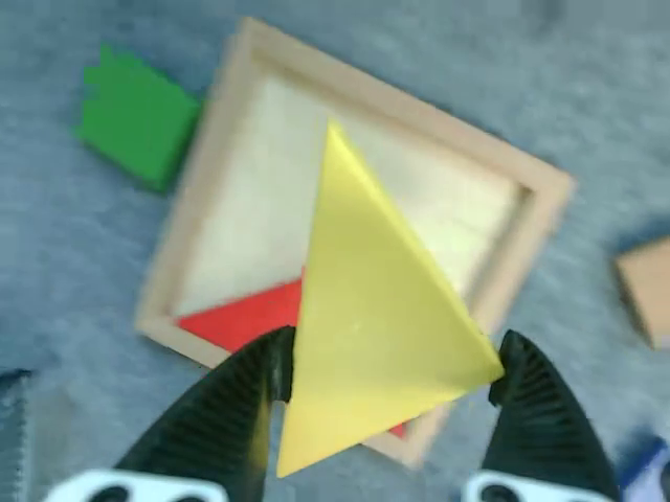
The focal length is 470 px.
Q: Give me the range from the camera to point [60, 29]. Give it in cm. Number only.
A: 17.5
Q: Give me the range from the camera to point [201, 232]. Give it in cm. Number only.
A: 17.5
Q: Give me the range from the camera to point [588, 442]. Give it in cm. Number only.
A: 8.2
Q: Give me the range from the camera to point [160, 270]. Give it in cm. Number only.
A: 17.6
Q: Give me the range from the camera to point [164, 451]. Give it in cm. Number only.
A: 8.0
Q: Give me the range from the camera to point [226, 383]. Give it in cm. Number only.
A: 9.8
